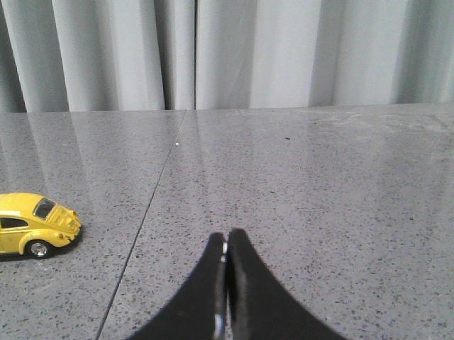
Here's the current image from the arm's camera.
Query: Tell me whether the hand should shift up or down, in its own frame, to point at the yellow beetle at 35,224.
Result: down
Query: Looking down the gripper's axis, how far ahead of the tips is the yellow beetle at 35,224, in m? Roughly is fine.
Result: 0.13
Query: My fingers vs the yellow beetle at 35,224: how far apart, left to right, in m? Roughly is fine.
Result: left by 0.14
